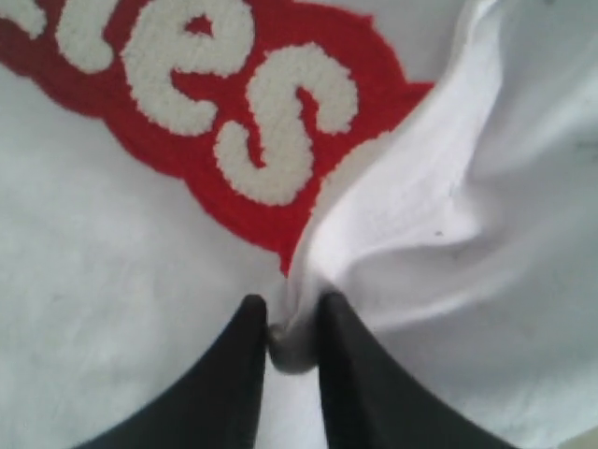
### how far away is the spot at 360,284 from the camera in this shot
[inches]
5.4

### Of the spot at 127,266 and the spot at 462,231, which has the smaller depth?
spot at 462,231

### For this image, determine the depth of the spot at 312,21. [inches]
4.9

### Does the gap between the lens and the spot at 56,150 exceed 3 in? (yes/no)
yes

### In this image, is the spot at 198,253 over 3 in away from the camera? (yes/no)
yes

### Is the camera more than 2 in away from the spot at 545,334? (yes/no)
yes

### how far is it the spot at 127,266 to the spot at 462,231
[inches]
4.2

